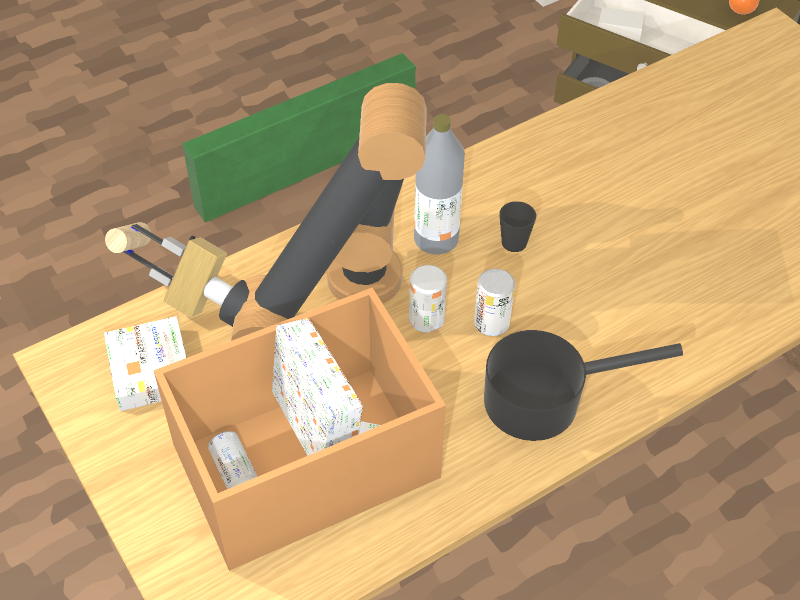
Please compute the straight-line distance between the box at x=140, y=359 and the can at x=494, y=302. Answer in m. Digits only.
=> 0.63
Please compute the straight-line distance between the point at x=431, y=345 and the point at x=218, y=265. Answer in m. Digits only.
=> 0.41
Please compute the straight-line distance between the point at x=170, y=385 and the point at x=369, y=370. Answer in m. Digits only.
=> 0.39
Please compute the straight-line distance between the point at x=331, y=318 and the point at x=238, y=375. Answer in m. Digits only.
=> 0.18
Guess how far the box at x=140, y=359 is from the lens. Answer in m. Digits only.
=> 2.06
Tell me the distance from the viewpoint to the can at x=494, y=302. Answer in m. Digits only.
=> 2.07
